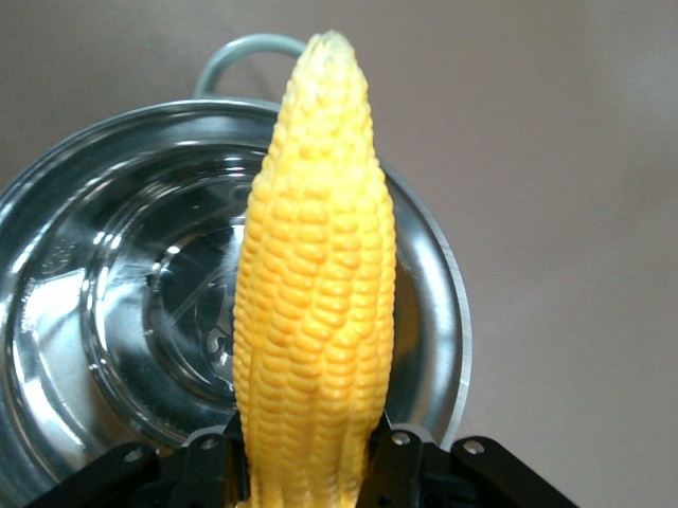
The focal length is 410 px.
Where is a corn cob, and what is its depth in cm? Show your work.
Pixel: (315, 297)
Opposite edges: (240, 267), (395, 272)
Size in pixels = sqrt((395 - 240)^2 + (272 - 267)^2) = 155 px
Actual size ≈ 4.2 cm
Depth = focal length * actual size / size in pixels = 410 * 4.2 / 155 = 11.1 cm
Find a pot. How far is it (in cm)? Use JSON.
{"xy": [107, 318], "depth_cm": 24.0}
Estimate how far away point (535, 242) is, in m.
0.347
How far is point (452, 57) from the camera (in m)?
0.318
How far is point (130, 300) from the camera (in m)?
0.252
